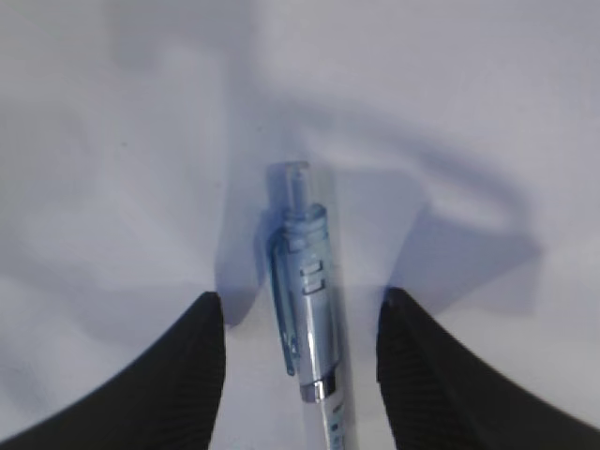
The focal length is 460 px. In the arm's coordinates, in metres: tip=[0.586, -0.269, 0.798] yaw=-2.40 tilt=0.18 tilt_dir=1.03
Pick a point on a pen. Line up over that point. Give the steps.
Pen: at (298, 246)
Where the gripper would land: (297, 304)
Error right in the picture ≈ 0.000 m
Error up in the picture ≈ 0.021 m
Picture right, in the arm's axes = (cos(yaw), sin(yaw)) = (cos(-2.40), sin(-2.40)) = (-0.737, -0.675)
Picture up, in the arm's axes = (-sin(yaw), cos(yaw)) = (0.675, -0.737)
Move = error right · picture right + error up · picture up = 0.000 · (-0.737, -0.675) + 0.021 · (0.675, -0.737) = (0.014, -0.015) m
Goal = tip + move = (0.586, -0.269) + (0.014, -0.015) = (0.600, -0.284) m
Length of the move = √(0.014² + (-0.015)²) = 0.021 m
Already lined up (within 0.02 m)? 0.021 ≥ 0.02, so no
